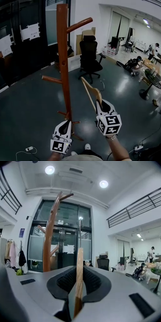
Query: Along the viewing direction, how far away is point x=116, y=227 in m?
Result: 2.86
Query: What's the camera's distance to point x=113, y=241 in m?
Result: 3.67
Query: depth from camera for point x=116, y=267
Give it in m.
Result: 3.27
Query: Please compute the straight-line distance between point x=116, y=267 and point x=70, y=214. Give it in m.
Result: 5.47
